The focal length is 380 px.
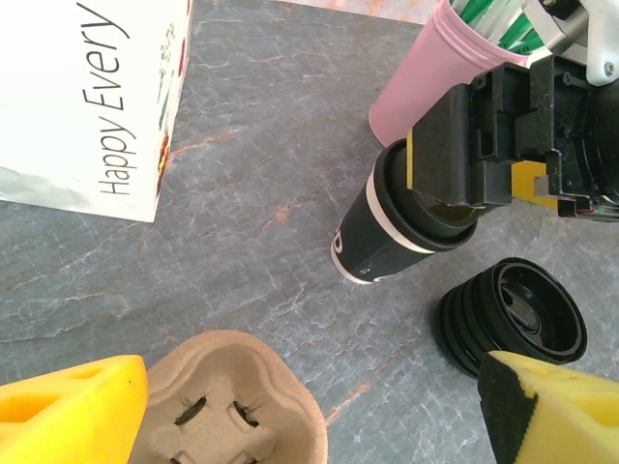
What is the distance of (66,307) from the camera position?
26.3 cm

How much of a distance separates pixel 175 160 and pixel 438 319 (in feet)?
0.927

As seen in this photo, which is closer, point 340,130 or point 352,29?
point 340,130

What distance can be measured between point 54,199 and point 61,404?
10.20 inches

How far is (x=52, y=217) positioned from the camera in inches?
11.37

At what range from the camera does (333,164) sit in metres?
0.417

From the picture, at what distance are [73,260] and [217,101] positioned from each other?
0.712 feet

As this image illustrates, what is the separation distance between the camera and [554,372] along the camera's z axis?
7.7 cm

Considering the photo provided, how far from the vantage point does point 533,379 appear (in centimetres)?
7.3

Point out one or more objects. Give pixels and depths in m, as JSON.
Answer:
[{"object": "carrier", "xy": [227, 406], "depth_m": 0.239}, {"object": "bag", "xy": [77, 97], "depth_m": 0.199}]

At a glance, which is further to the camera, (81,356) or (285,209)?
(285,209)

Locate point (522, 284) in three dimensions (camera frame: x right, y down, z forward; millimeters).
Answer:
(192, 46, 333)

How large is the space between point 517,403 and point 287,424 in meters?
0.174

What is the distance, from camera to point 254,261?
0.329m

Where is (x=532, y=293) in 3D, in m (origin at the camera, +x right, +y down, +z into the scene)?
(0.201, 0.053, 0.333)

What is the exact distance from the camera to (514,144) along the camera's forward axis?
0.564ft

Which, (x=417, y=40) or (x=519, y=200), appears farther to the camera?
(x=519, y=200)

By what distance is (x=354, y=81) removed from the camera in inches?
19.86
